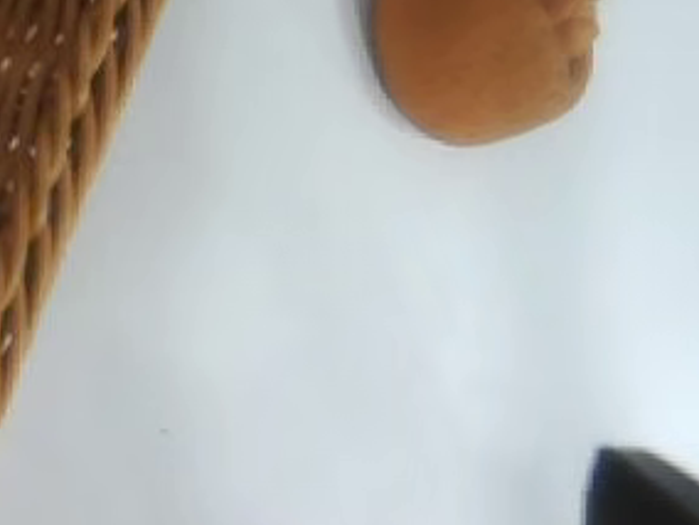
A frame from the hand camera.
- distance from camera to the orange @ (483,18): 40.7 cm.
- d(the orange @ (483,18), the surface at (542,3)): 1.9 cm.
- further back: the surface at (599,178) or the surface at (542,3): The surface at (599,178).
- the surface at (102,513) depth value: 35.8 cm.
